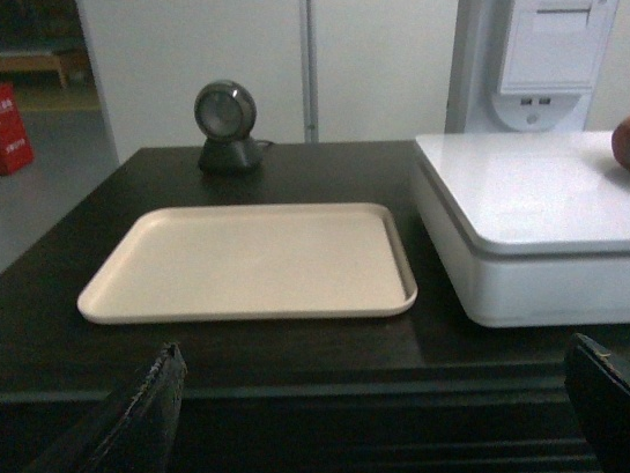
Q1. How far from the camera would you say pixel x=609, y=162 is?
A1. The camera is 465 millimeters from pixel x=609, y=162.

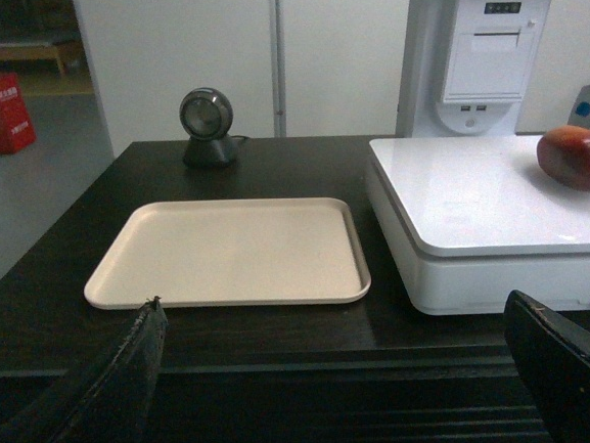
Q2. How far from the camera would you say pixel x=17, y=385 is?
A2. The camera is 368 millimeters from pixel x=17, y=385.

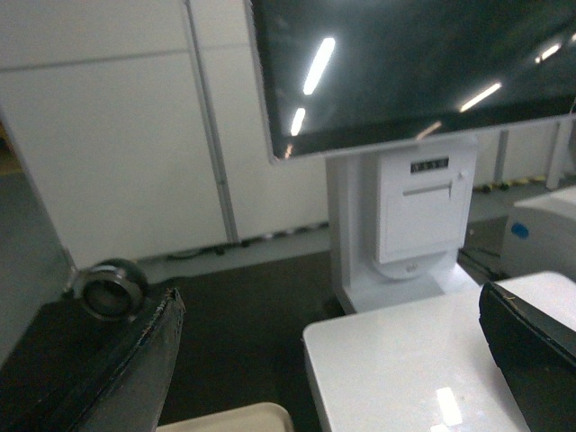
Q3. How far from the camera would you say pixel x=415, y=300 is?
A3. The camera is 508 millimeters from pixel x=415, y=300.

